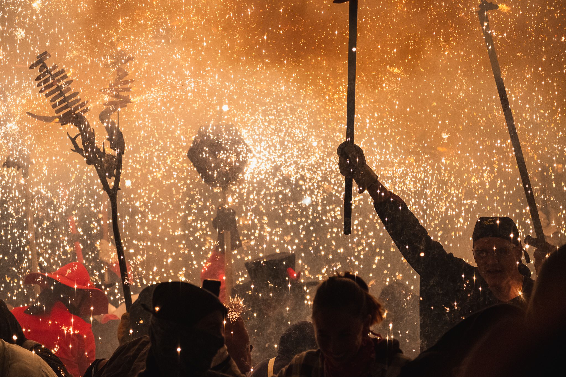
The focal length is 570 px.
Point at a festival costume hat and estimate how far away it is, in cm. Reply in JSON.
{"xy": [76, 282], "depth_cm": 267.0}
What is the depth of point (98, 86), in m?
2.808
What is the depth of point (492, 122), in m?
2.274
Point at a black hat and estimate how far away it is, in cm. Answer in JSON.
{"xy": [183, 303], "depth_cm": 145.1}
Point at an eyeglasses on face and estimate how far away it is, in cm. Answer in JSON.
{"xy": [493, 252], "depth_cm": 203.2}
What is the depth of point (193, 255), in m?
2.502
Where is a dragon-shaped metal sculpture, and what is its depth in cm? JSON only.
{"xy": [88, 137], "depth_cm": 274.5}
